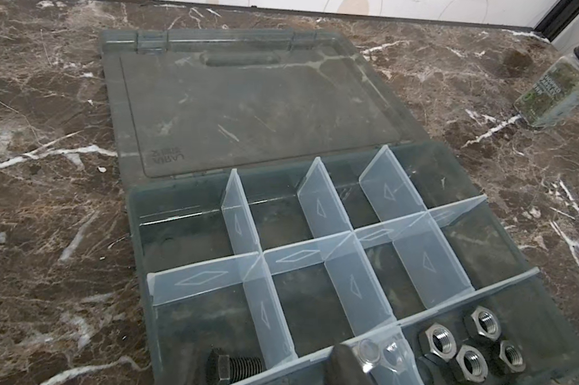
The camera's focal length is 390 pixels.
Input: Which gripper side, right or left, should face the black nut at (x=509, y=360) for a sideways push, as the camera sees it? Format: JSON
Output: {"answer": "right"}
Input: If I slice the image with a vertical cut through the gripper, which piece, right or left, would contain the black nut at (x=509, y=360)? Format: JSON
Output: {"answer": "right"}
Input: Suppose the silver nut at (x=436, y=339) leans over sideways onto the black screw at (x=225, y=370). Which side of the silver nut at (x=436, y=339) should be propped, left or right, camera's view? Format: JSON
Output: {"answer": "left"}
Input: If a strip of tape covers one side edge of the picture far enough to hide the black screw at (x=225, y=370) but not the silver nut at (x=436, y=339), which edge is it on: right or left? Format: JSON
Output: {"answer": "left"}
